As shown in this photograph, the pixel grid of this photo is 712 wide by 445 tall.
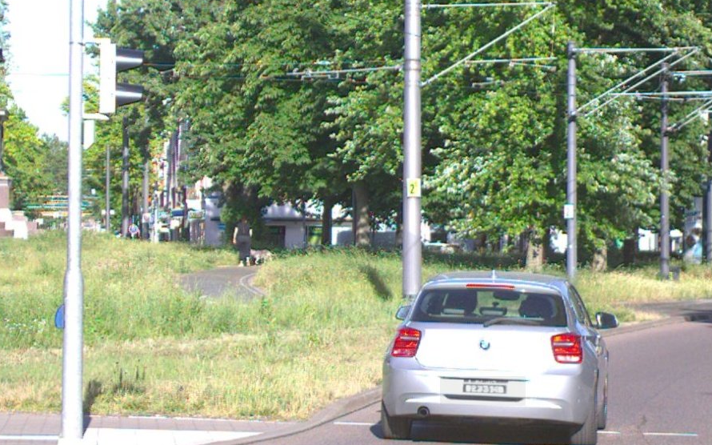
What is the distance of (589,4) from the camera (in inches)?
3126

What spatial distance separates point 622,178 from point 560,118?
256 cm

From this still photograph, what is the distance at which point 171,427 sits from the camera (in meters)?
23.3

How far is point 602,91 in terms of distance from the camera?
7918 cm

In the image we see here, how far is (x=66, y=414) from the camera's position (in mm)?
24165

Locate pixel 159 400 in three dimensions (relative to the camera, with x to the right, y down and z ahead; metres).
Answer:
(-1.79, 1.61, 24.93)

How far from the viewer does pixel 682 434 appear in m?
25.0

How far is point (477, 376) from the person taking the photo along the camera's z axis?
2138 centimetres

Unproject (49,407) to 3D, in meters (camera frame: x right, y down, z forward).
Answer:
(-2.79, 1.67, 24.86)

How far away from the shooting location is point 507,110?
260 ft

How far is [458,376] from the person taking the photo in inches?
842

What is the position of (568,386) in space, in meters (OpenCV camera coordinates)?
(1.65, 1.27, 21.27)

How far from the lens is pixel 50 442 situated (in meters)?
21.0
